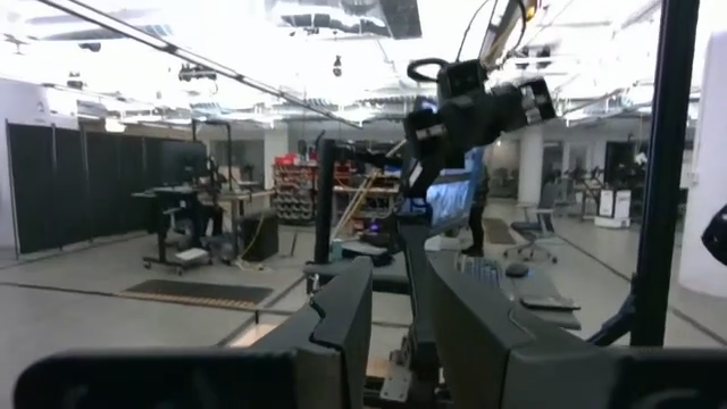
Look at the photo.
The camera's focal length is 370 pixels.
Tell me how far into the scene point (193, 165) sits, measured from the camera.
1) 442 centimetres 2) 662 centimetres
1) 442 centimetres
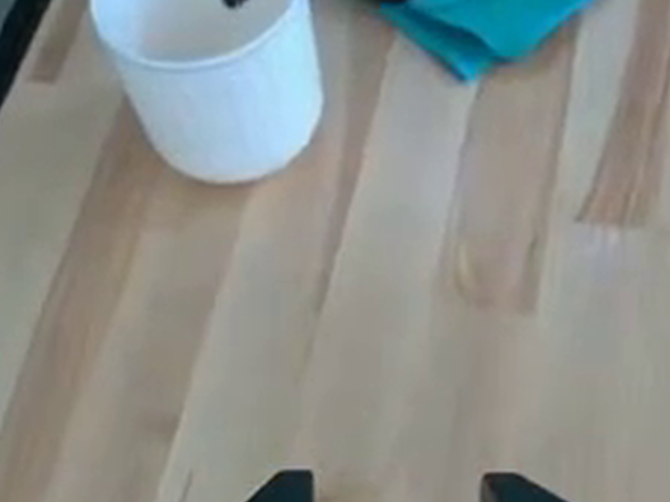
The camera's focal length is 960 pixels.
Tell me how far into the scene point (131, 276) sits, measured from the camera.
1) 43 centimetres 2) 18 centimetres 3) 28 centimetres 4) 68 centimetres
1) 43 centimetres
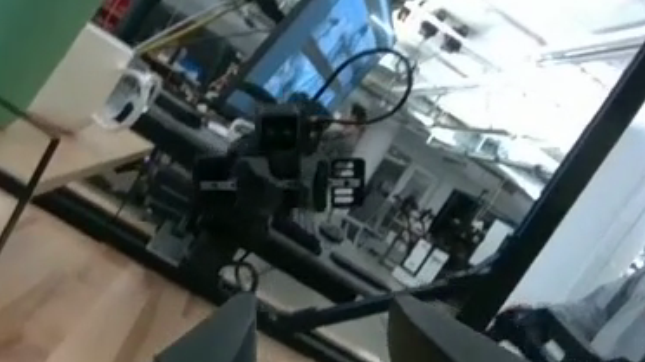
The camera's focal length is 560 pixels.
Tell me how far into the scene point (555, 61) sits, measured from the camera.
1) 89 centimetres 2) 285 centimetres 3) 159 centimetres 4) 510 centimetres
4) 510 centimetres
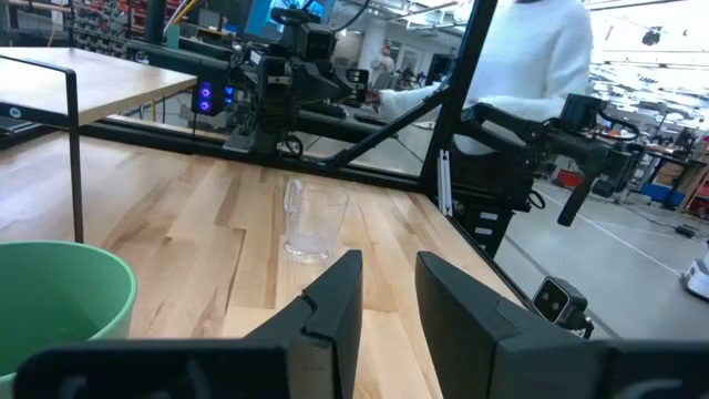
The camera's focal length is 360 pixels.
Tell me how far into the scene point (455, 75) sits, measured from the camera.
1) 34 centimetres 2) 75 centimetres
2) 75 centimetres
